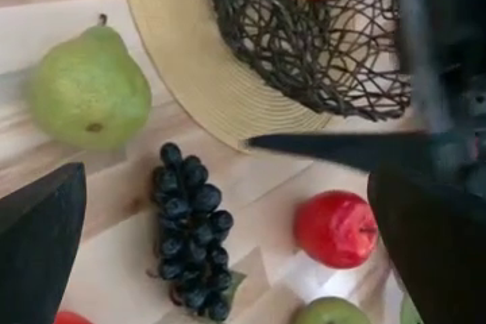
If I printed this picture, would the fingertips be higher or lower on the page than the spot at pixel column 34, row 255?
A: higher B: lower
A
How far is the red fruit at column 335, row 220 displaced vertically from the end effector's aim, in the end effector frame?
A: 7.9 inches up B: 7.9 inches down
B
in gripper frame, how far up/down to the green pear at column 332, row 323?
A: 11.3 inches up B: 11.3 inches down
B
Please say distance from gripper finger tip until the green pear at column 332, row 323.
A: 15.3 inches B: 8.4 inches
A
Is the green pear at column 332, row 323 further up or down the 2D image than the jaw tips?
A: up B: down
B
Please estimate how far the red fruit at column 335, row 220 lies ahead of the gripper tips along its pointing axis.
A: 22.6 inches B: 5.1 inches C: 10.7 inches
C
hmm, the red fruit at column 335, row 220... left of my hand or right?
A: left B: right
B
